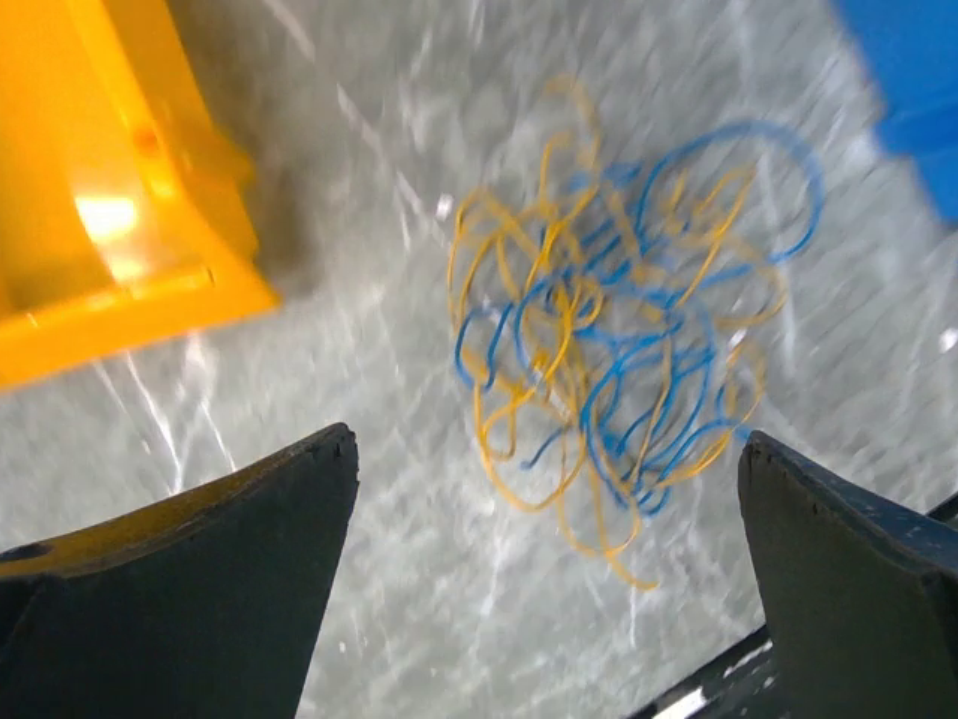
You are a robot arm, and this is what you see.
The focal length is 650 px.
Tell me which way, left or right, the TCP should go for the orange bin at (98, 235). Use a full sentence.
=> Measured against the claw, the orange bin at (98, 235) lies left.
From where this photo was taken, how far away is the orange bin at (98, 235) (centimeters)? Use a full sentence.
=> Seen from the camera, the orange bin at (98, 235) lies at a depth of 25.7 cm.
